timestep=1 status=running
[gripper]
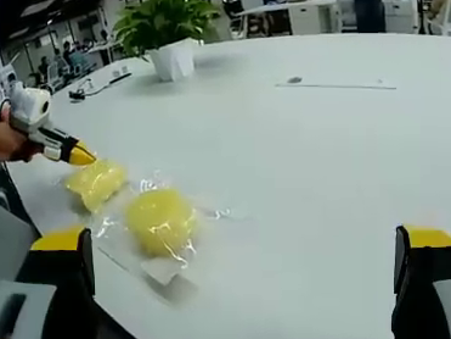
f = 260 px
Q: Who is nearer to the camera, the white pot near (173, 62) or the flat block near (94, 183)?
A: flat block
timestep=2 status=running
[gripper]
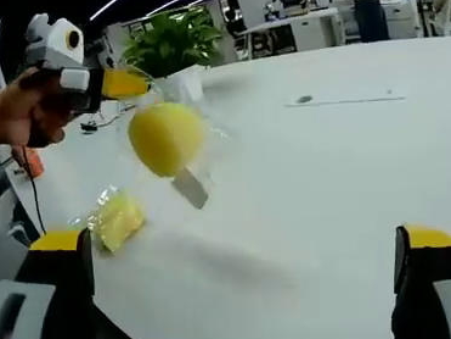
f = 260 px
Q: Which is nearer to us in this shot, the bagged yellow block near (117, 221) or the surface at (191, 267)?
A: surface at (191, 267)
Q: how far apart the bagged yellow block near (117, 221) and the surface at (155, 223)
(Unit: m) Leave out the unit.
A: 0.061
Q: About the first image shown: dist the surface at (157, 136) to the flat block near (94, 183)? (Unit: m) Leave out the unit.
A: 0.201
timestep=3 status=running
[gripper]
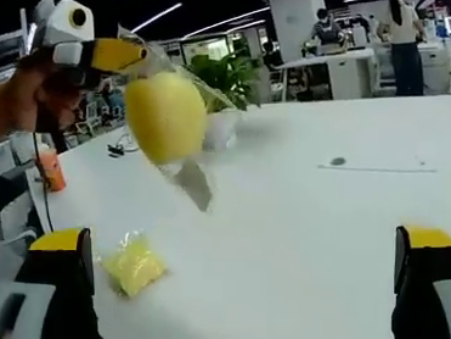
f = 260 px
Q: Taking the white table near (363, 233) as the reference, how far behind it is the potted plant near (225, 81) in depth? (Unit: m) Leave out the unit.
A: 0.426
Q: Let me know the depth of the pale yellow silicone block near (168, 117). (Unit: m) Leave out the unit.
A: 0.178
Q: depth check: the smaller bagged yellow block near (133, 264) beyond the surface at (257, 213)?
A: no
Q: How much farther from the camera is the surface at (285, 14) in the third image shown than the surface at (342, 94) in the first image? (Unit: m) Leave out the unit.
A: 4.345
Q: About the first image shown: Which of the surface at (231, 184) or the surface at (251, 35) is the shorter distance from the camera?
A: surface at (231, 184)
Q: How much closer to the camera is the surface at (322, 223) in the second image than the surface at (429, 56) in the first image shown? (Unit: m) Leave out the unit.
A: 0.234
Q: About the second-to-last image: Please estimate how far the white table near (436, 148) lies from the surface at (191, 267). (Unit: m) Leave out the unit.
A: 0.388
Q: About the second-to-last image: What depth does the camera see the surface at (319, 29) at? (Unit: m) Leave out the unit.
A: 2.615
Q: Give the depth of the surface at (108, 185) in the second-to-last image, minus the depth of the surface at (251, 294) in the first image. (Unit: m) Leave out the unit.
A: 0.341
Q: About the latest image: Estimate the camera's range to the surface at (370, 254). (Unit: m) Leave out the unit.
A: 0.322
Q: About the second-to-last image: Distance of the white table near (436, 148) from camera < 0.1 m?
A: no
